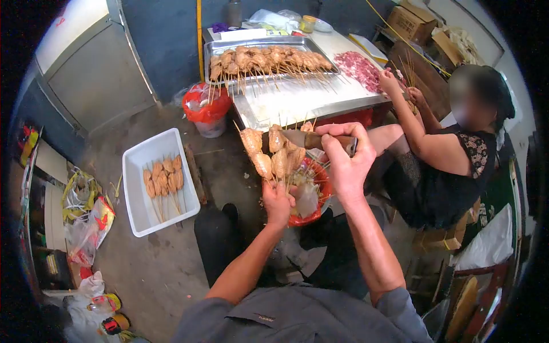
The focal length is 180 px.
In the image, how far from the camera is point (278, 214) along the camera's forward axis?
1.298 feet

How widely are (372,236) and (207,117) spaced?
744mm

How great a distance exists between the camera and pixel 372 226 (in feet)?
0.788

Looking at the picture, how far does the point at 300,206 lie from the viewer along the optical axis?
0.642 metres

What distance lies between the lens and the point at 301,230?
32.28 inches

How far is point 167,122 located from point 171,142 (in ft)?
1.654

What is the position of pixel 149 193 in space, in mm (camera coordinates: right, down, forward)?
(-481, 68, 558)

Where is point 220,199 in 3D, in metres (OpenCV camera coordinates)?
(-0.263, 0.116, 0.841)

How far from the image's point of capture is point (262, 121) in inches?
17.72

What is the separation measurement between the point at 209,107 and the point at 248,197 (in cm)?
47.0

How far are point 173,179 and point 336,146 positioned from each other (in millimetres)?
599

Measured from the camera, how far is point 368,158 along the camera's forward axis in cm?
21.4

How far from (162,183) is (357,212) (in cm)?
64.2

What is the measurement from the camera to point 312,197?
667 mm

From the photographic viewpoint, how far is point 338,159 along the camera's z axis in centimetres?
22.0

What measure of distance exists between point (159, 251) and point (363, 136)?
36.79 inches

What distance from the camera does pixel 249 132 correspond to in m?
0.424

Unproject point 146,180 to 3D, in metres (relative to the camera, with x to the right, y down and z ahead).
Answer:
(-0.513, 0.019, 0.577)
